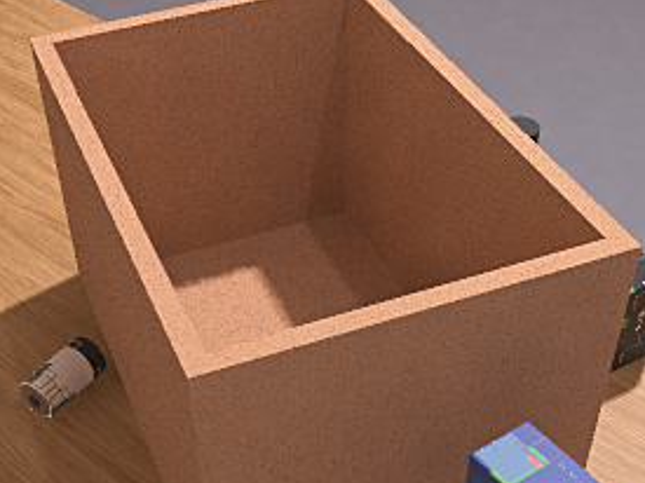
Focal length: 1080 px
**How far is the battery at 62,376 from me, looking through this camera? A rough figure will do.**
about 79 cm

**depth of point 120,144
A rough figure will do.**
about 86 cm

**From this vantage point, how far off is point 519,97? A rough figure will do.**
about 292 cm

**What's the 3D distance point 404,113 to point 41,165? A rough figure will do.**
about 42 cm

**Estimate the distance from the camera to point 212,123. A rough figure will do.**
about 89 cm

